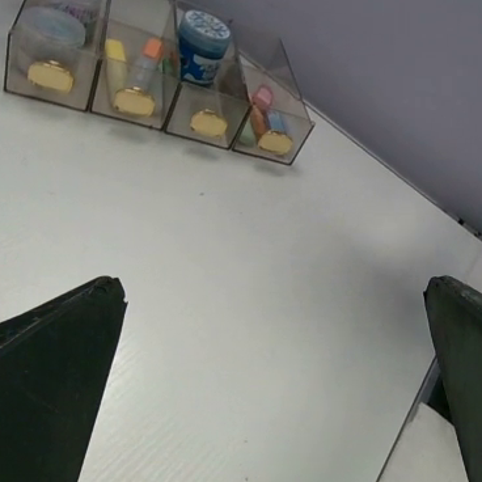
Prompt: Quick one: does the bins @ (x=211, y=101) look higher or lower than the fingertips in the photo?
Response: higher

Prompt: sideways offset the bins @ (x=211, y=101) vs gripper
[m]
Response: 0.079 meters left

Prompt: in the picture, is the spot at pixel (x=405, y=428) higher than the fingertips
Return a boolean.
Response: false

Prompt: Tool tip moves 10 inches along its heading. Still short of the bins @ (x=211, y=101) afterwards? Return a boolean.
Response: true

